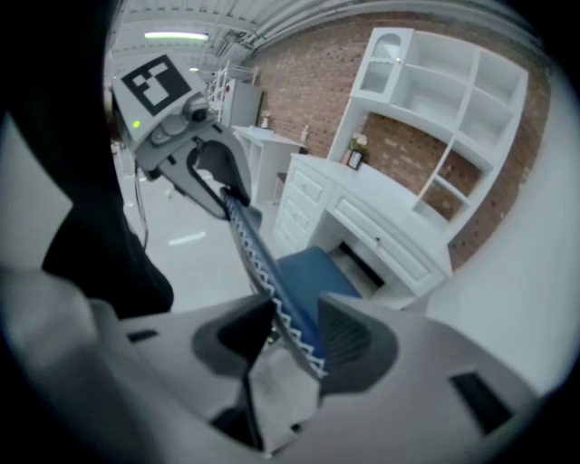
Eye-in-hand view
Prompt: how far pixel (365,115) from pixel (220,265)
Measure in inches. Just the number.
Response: 67.8

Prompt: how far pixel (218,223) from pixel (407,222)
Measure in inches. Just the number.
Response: 56.1

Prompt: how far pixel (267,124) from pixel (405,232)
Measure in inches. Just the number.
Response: 99.5

